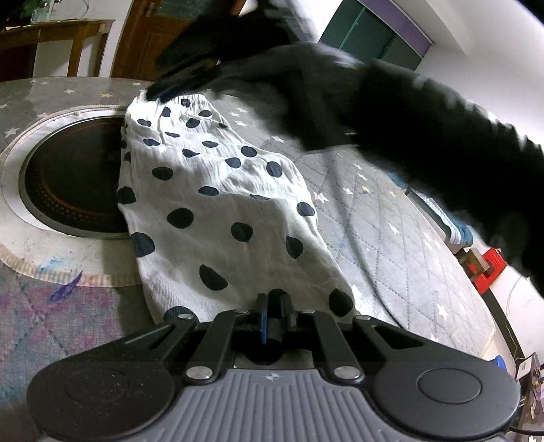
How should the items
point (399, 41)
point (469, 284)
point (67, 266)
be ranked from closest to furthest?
point (67, 266) → point (469, 284) → point (399, 41)

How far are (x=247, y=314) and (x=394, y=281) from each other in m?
0.233

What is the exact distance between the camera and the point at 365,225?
0.340m

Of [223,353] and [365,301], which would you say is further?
[365,301]

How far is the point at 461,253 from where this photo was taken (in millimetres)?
2173

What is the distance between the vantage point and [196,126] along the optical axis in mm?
314

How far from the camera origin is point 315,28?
65.27 inches

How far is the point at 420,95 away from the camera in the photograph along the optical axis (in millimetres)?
141

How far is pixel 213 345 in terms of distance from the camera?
2.84 inches

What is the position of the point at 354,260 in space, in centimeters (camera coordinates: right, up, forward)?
(9.0, -2.4, 26.9)

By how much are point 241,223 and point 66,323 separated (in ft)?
0.498

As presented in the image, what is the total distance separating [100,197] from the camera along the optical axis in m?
0.180

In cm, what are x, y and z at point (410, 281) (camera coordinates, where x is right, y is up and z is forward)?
(18.0, -5.5, 29.3)

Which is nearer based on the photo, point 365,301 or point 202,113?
point 365,301

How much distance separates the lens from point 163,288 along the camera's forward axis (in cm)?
14.0

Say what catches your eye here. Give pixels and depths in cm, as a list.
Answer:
- round dark inset [68,177]: 17.5 cm
- grey star-print table cover [391,221]: 39.9 cm

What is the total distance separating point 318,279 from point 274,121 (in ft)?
0.409
